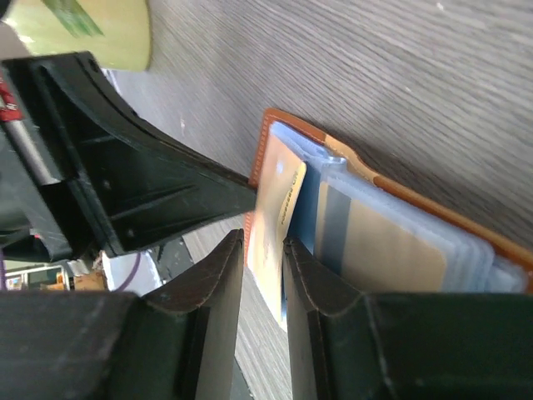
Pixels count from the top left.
Must the jaws be moved left so they line up with the tan credit card at (284, 170)?
Options: Yes | No
No
how far away is the tan credit card at (284, 170) from the camera in this shot
Options: 26.2 centimeters | 15.2 centimeters
15.2 centimeters
